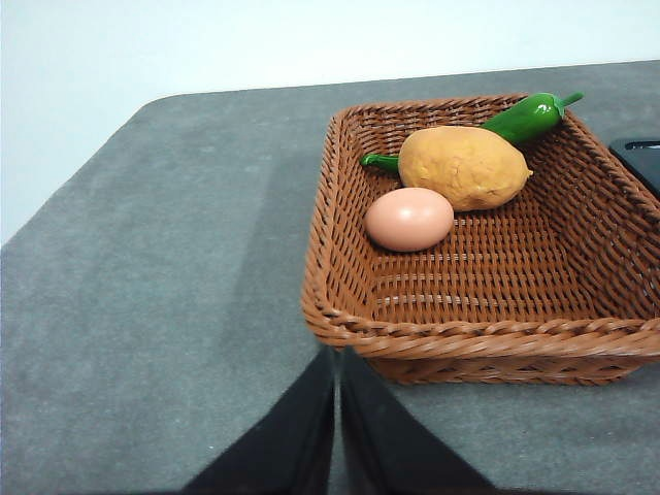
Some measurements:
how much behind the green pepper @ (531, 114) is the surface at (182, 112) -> roughly 0.287m
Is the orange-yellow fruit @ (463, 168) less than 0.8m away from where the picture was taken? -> yes
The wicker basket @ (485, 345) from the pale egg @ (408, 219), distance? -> roughly 0.128m
